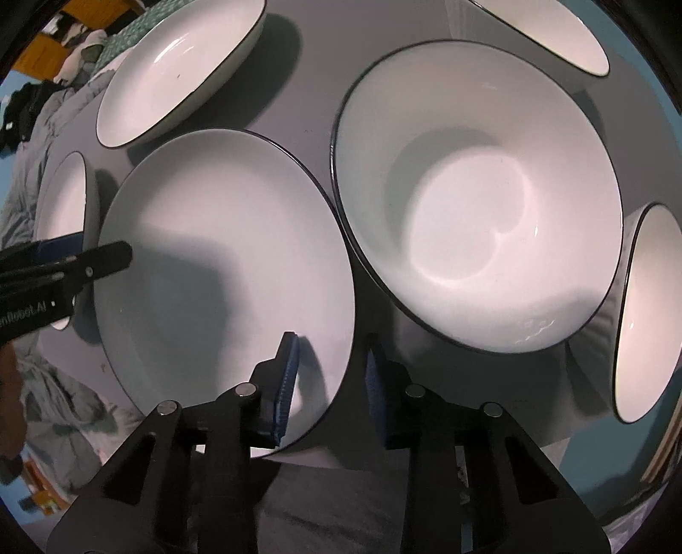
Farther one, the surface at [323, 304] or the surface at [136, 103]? the surface at [136, 103]
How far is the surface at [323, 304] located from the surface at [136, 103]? roughly 26.4 cm
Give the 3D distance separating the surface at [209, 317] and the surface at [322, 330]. roughly 7.1 cm
